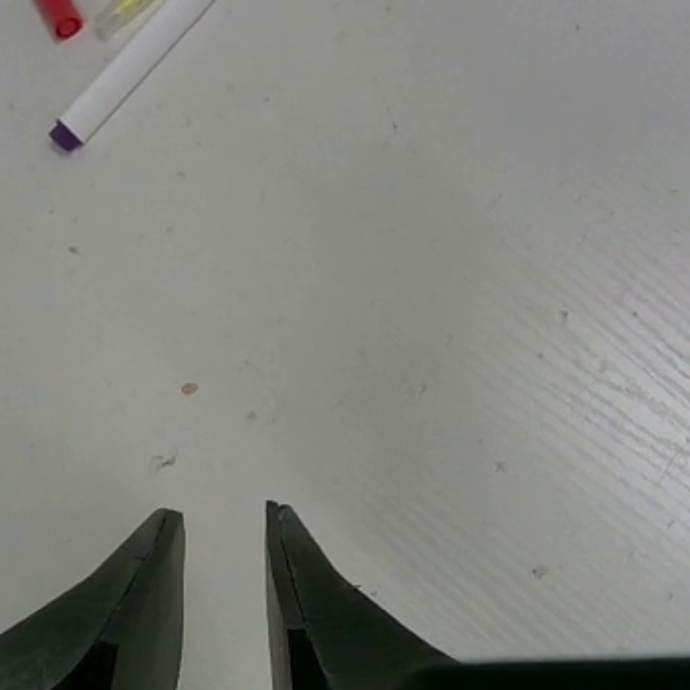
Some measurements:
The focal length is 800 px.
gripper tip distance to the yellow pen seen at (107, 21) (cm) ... 23.3
